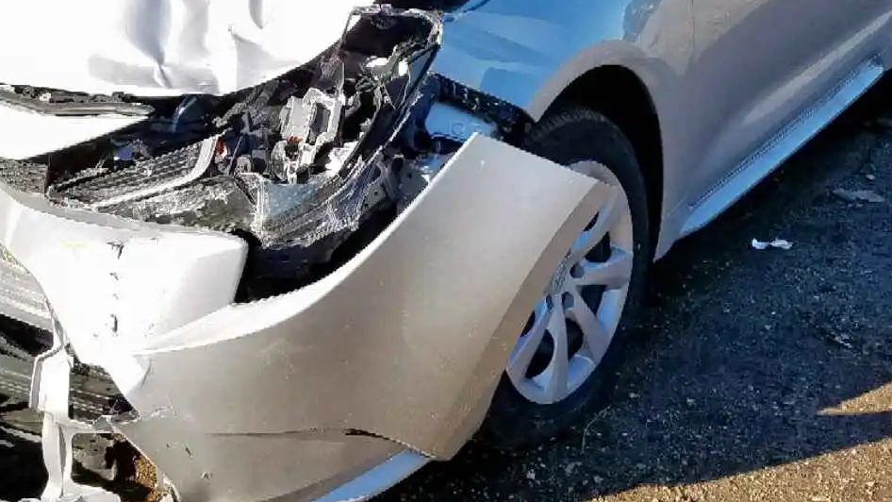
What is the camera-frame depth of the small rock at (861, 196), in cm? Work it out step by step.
Opposite edges: (834, 195), (884, 198)
Actual size across the view ~ 16.5 cm
Size in the image = sqrt((884 - 834)**2 + (198 - 195)**2) = 50 px
Focal length ~ 1210 px
Depth = focal length * actual size / size in the image = 1210 * 16.5 / 50 = 399.3 cm
